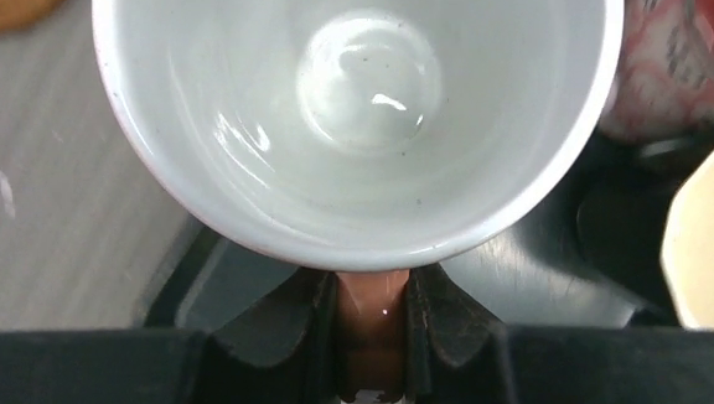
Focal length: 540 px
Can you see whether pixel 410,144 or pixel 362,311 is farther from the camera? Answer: pixel 410,144
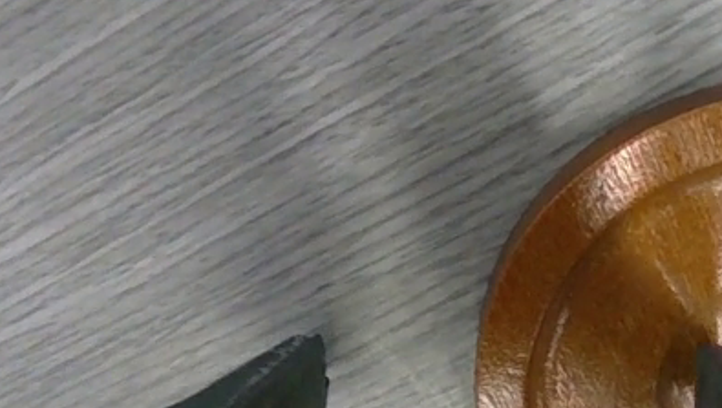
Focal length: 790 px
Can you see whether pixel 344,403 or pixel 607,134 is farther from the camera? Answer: pixel 344,403
